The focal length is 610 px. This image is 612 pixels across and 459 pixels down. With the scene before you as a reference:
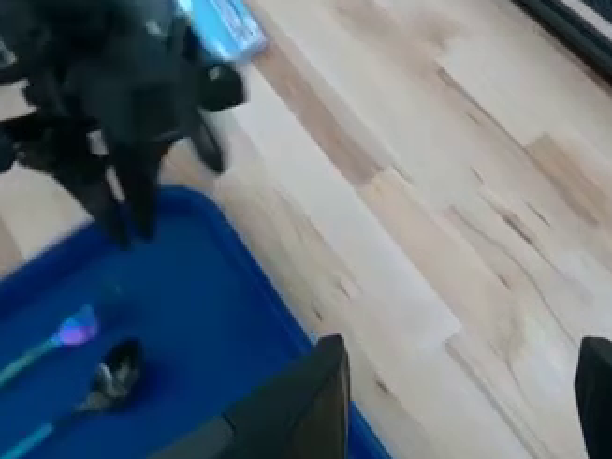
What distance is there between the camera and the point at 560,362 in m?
0.399

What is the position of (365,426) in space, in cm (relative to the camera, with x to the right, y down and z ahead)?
(4.1, 13.2, 40.1)

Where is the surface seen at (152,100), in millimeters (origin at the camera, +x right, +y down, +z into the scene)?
(-78, -67, 342)

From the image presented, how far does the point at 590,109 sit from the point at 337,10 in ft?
0.887

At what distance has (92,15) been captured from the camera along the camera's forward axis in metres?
0.346

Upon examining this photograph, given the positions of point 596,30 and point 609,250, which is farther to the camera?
point 596,30

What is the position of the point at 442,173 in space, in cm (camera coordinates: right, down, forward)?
(11.4, -4.7, 49.8)

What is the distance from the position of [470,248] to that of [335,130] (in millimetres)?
169

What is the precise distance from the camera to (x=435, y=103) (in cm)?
53.4

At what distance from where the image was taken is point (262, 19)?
64.2cm

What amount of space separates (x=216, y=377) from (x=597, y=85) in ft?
1.295

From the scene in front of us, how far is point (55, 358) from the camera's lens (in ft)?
1.692

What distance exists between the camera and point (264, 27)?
637 millimetres

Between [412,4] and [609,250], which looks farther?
[412,4]

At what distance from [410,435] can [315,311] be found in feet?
0.393

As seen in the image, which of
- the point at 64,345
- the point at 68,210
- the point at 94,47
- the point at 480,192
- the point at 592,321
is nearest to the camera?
the point at 94,47

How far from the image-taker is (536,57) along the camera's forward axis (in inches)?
20.76

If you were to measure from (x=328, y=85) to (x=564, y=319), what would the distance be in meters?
0.304

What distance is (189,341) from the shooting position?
1.604 feet

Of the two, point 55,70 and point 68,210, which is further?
point 68,210

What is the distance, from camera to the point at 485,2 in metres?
0.573

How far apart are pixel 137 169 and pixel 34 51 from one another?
8.7 cm

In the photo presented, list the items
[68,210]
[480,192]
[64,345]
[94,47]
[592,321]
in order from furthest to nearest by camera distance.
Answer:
[68,210] → [64,345] → [480,192] → [592,321] → [94,47]
